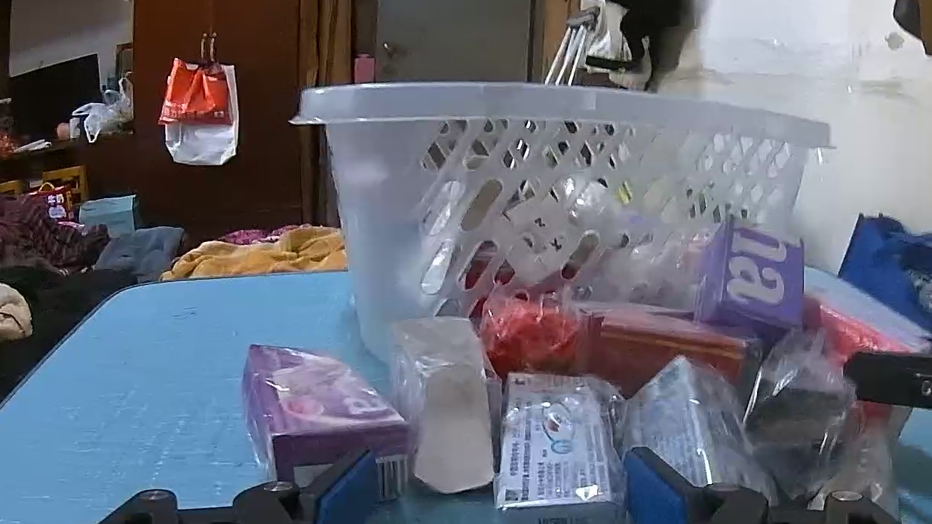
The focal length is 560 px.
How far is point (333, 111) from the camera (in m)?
0.198
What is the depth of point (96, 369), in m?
0.246
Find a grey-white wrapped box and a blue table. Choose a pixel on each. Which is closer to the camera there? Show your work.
Grey-white wrapped box: pixel (559, 475), depth ≈ 14.0 cm
Blue table: pixel (145, 399), depth ≈ 22.5 cm
Compare the depths: 14.0 < 22.5
Closer: grey-white wrapped box
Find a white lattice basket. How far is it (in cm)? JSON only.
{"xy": [559, 188], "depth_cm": 23.6}
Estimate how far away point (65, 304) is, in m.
0.830
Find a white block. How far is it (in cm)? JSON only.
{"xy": [450, 407], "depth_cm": 17.3}
